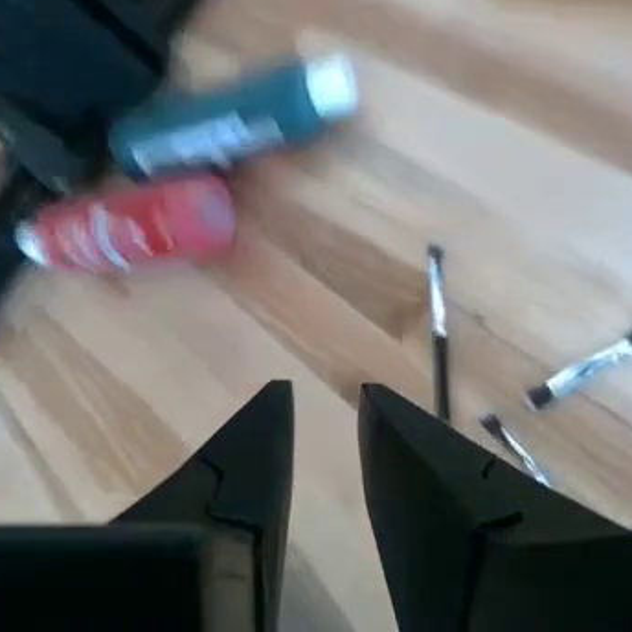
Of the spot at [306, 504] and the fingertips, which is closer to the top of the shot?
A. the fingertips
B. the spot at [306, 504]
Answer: A.
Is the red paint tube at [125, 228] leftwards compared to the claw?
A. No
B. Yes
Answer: B.
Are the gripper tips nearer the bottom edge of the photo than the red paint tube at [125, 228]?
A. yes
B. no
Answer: A.
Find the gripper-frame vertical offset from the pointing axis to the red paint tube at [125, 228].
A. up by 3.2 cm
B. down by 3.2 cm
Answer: B.
